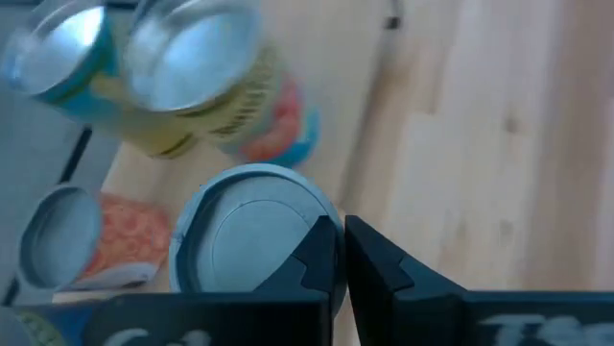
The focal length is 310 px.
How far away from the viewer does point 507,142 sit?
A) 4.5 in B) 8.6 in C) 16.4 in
B) 8.6 in
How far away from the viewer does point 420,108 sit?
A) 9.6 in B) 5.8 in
A) 9.6 in
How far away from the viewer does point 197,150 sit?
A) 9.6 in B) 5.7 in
A) 9.6 in
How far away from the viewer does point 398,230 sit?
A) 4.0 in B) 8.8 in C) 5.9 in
B) 8.8 in
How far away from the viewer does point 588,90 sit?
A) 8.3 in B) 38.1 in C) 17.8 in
A) 8.3 in
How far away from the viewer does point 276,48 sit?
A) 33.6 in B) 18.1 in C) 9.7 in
C) 9.7 in
